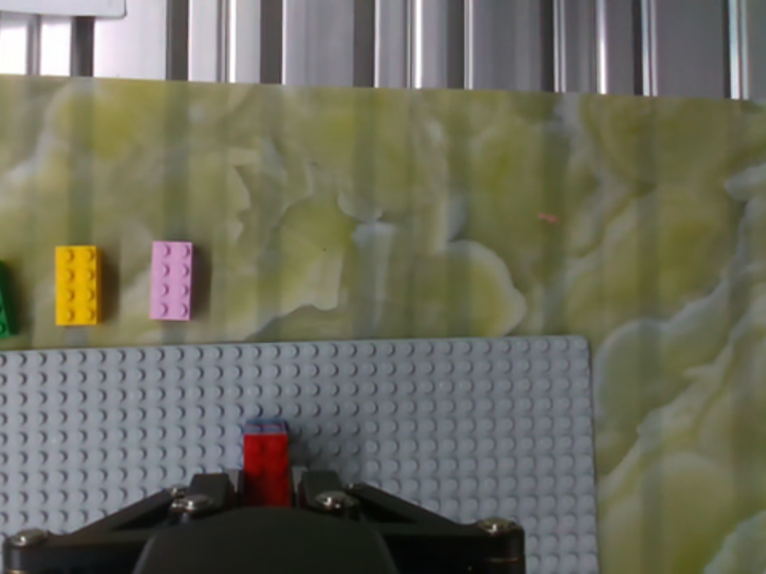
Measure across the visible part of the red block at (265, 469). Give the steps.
True size ≈ 1.3 cm
Edge pixels: (245, 471), (288, 468)
Size in pixels = √((288 - 245)² + (471 - 468)²) = 43 px
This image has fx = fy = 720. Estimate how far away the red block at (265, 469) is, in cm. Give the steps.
Distance = focal length · true size / size in pixels = 720 · 1.3 / 43 = 21.8 cm
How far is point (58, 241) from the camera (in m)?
0.298
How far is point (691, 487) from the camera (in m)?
0.298
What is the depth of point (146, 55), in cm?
30.4
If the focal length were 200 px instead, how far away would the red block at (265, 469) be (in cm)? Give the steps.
Distance = focal length · true size / size in pixels = 200 · 1.3 / 43 = 6.0 cm
